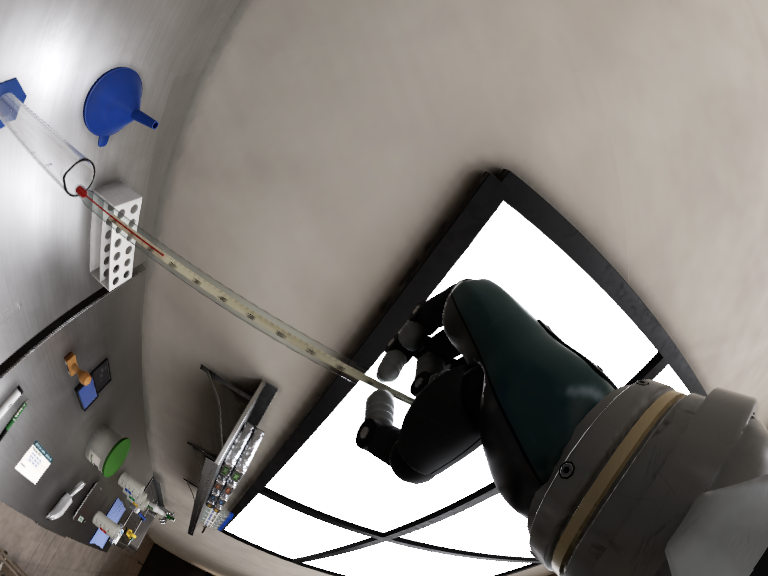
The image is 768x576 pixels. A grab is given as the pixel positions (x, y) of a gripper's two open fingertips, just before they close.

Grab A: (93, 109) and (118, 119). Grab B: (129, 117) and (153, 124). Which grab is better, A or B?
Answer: B

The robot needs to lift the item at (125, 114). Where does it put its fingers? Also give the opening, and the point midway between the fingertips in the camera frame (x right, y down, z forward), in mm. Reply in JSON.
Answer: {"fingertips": [[130, 129], [148, 101]], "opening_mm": 45, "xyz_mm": [-334, -236, 284]}

